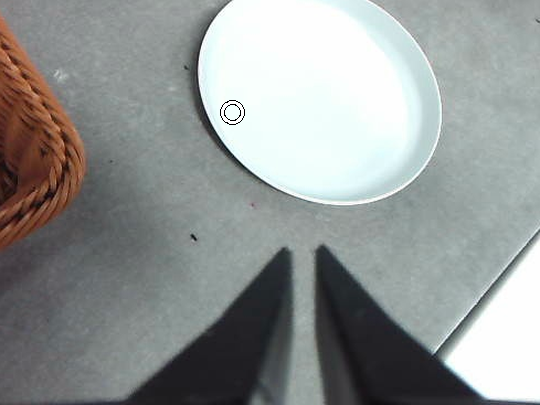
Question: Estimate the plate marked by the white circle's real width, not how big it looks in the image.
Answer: around 187 mm

